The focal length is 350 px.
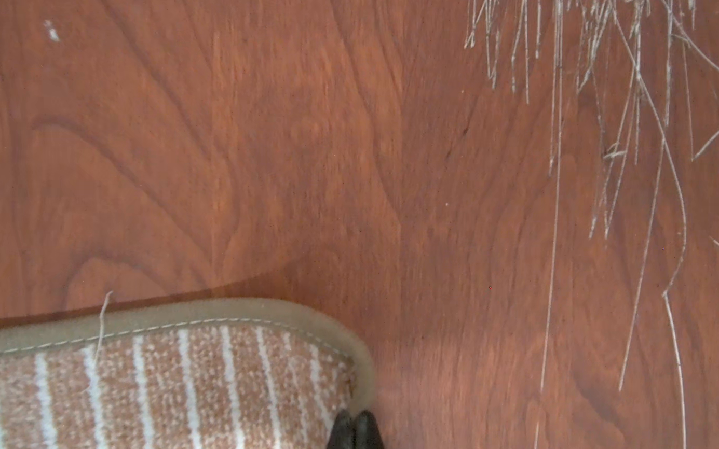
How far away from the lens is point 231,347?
0.113 meters

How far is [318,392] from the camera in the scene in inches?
4.59

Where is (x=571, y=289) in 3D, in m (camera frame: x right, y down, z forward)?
(0.086, 0.025, 0.142)

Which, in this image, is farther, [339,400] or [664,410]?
[664,410]

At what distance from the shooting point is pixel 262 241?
119mm

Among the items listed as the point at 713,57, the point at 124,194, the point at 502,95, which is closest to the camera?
the point at 124,194

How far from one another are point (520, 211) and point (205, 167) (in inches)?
4.63

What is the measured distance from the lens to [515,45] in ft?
0.458

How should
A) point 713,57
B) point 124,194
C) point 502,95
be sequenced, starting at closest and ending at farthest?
point 124,194 < point 502,95 < point 713,57

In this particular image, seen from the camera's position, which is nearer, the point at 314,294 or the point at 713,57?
the point at 314,294

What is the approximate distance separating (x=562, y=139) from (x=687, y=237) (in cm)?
7.4

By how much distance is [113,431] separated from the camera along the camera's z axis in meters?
0.106

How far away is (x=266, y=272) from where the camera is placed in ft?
0.391

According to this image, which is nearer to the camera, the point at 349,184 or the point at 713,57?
the point at 349,184

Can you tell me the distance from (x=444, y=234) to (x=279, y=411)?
0.269 feet

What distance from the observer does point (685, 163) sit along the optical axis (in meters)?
0.154

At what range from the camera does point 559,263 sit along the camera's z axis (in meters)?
0.141

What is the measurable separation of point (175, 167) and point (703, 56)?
22.4 cm

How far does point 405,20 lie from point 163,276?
4.68 inches

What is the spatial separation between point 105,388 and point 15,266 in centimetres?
4.4

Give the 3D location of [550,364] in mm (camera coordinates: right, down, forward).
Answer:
(77, 53, 139)

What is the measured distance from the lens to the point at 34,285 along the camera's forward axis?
0.348 feet

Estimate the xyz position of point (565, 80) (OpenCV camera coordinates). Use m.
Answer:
(0.084, -0.054, 0.144)
